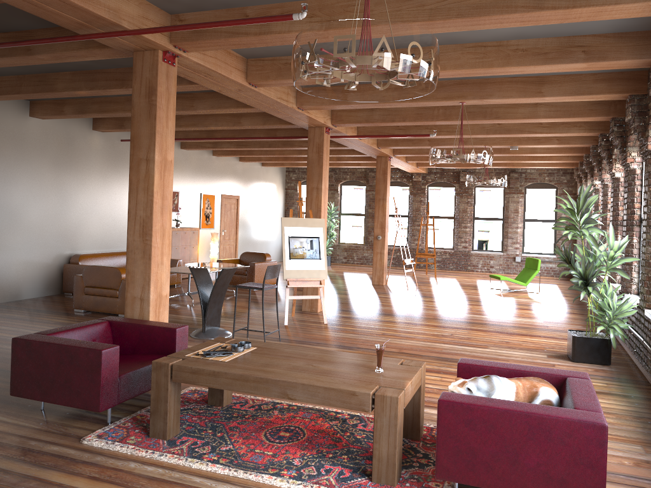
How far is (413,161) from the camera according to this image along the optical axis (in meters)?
14.7

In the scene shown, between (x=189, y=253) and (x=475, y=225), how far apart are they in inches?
352

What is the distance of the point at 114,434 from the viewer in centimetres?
394

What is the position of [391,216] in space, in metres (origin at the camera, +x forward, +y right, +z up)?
(18.50, 2.18, 0.05)

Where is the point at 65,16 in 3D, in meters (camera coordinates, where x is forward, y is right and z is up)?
(4.37, -2.02, 1.57)

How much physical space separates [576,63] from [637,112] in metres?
1.68

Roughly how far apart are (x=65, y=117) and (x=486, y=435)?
8.89 m

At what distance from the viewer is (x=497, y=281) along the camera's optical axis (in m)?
15.2

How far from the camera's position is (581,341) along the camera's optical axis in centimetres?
653

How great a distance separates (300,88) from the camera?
3.23 m

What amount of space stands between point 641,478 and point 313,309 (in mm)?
6183

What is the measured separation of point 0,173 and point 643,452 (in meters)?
9.41

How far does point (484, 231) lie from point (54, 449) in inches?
605

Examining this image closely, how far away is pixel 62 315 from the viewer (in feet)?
27.3

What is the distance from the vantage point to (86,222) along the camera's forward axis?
1091cm

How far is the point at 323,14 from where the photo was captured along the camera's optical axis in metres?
4.62

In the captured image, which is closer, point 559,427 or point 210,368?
point 559,427

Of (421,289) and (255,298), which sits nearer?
(255,298)

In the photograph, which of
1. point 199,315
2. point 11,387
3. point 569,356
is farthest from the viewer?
point 199,315

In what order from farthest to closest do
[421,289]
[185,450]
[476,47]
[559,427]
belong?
[421,289]
[476,47]
[185,450]
[559,427]

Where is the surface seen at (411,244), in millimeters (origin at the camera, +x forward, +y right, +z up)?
(18114, 2771, -847)

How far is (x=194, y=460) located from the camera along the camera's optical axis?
3.57 metres

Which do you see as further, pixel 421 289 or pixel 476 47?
pixel 421 289
